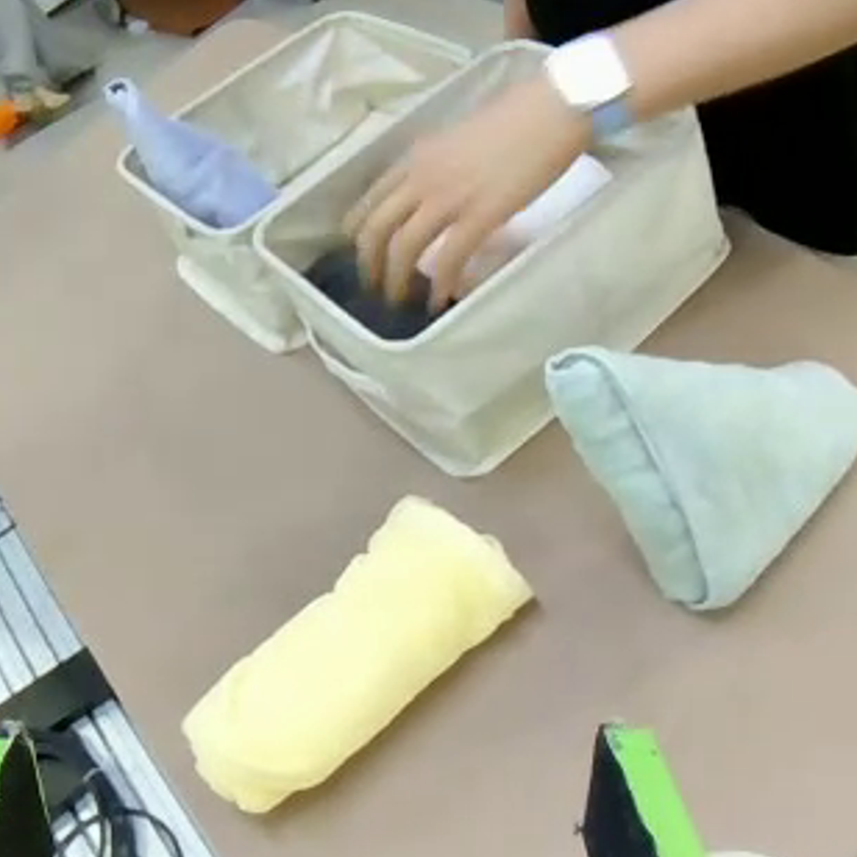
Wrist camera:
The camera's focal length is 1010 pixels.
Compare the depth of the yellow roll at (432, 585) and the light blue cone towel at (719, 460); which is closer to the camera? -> It's the light blue cone towel.
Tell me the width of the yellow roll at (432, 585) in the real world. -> The yellow roll at (432, 585): about 8.4 cm.
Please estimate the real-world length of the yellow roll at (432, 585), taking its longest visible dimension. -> About 21.9 cm.
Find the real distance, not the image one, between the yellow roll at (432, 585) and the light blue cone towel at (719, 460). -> Around 18.3 cm.
